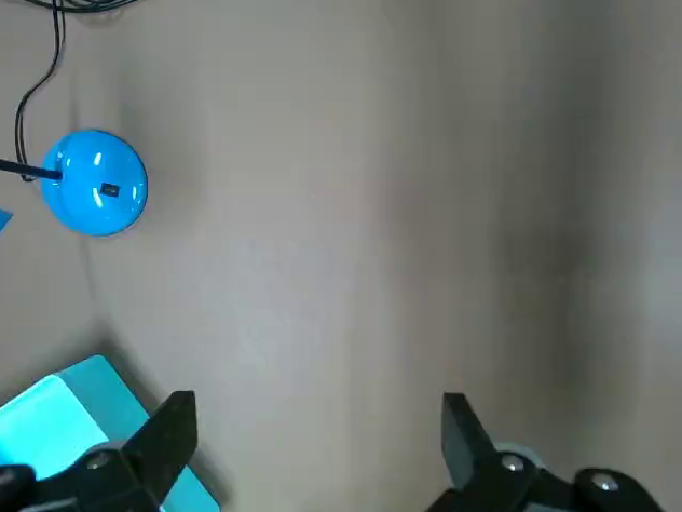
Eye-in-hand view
the surface at [618, 408] distance from lens (centimetres): 61.0
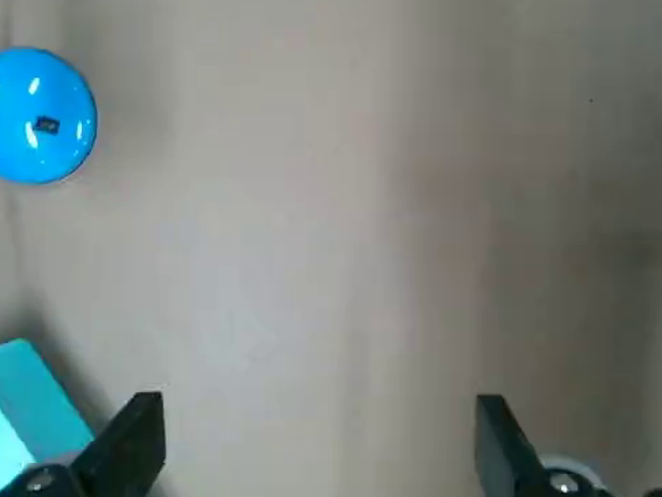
the surface at [620, 170] distance from lens (centimetres): 55.6
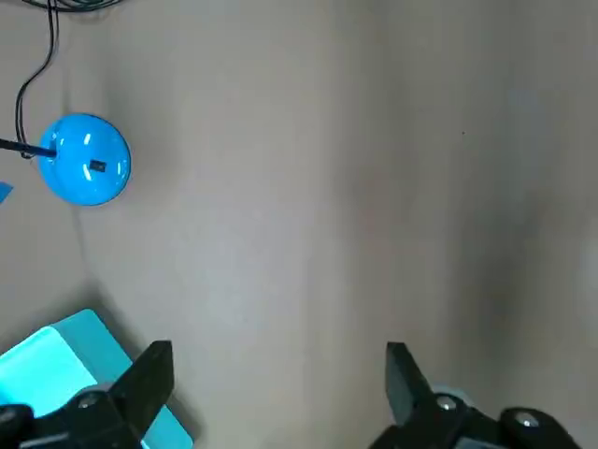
the surface at [98, 379] distance from lens (centimetres): 51.7
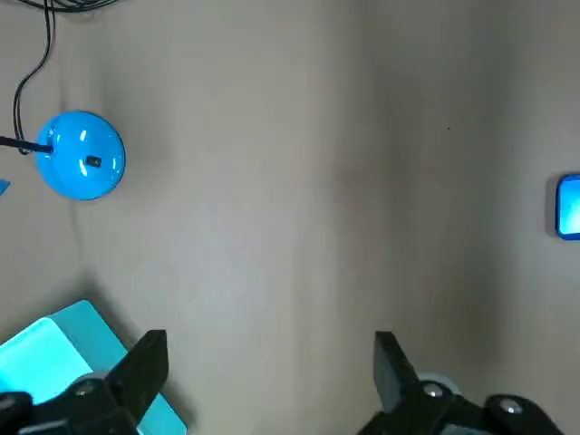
the surface at [355, 28] distance from lens (centimetres): 54.7
